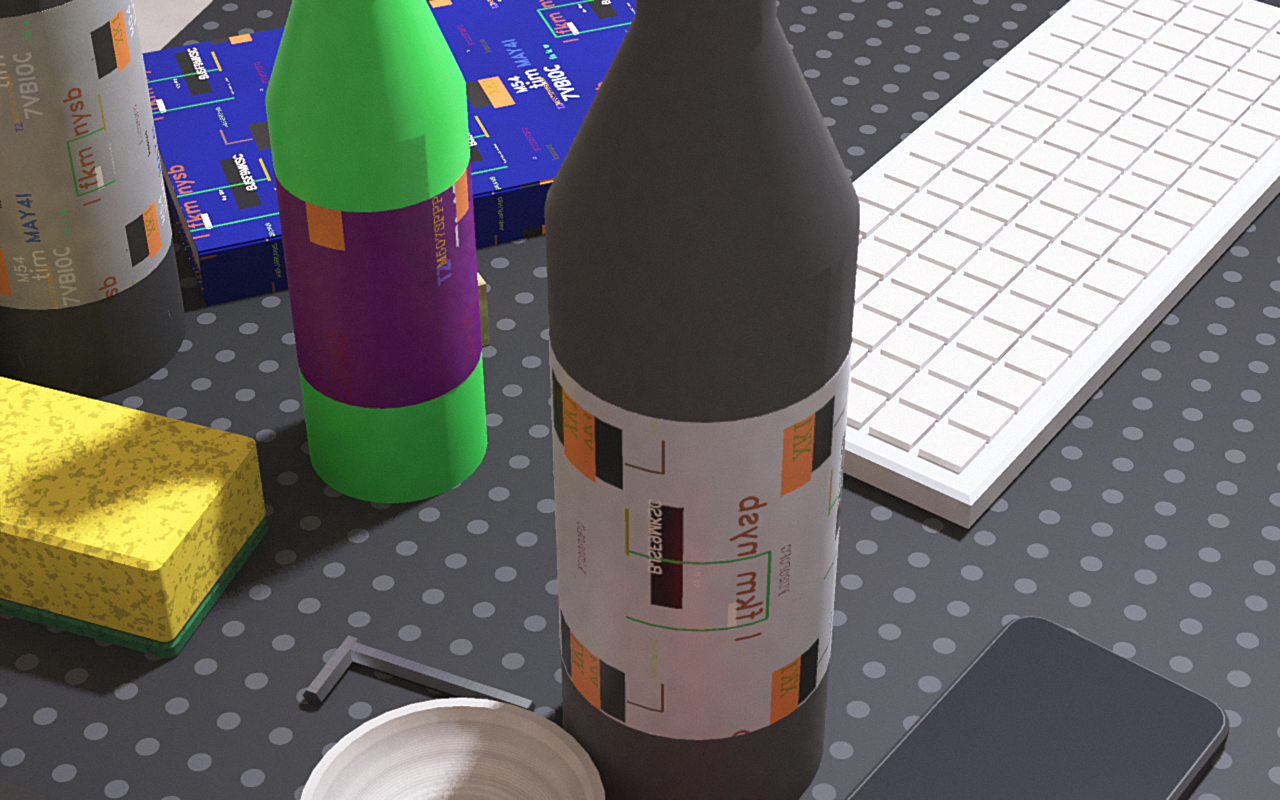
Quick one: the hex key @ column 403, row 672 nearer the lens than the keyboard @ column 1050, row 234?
Yes
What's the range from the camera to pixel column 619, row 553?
56.7 cm
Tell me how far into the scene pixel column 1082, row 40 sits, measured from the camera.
93.6 cm
